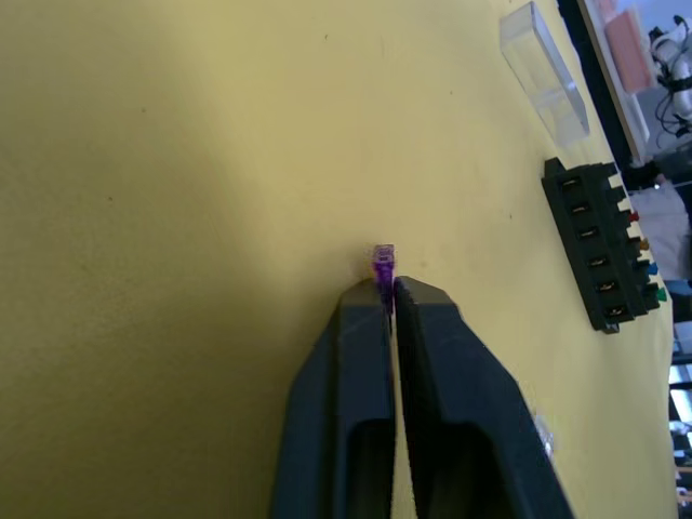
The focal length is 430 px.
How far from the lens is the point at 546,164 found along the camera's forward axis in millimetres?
269

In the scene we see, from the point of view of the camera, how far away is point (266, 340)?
8.0 centimetres

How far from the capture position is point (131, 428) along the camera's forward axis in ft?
0.203

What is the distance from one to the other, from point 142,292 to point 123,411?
18mm

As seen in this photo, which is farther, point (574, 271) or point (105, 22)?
point (574, 271)

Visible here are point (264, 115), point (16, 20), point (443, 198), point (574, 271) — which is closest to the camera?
point (16, 20)

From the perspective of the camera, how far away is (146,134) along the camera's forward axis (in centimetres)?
7.4

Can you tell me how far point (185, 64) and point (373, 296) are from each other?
60mm

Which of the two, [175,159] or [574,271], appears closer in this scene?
[175,159]

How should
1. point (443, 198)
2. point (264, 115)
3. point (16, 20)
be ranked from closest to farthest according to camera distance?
point (16, 20)
point (264, 115)
point (443, 198)

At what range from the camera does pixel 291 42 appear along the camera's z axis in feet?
0.352

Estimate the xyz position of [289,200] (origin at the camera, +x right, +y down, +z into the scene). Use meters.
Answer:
(-0.012, -0.013, 0.093)

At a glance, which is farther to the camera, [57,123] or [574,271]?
[574,271]

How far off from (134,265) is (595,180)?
0.254 m

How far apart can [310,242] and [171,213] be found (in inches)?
1.23

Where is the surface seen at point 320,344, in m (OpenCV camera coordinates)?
(-0.004, 0.015, 0.077)

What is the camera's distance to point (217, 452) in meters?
0.069

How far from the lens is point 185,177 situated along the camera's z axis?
7.7cm

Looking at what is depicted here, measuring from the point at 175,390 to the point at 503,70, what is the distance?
27.0 cm

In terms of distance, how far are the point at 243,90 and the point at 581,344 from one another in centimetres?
21.8

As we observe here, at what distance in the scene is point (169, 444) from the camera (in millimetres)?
65

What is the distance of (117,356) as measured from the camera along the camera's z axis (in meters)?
0.063

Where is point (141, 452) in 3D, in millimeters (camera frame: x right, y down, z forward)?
(-30, 28, 62)
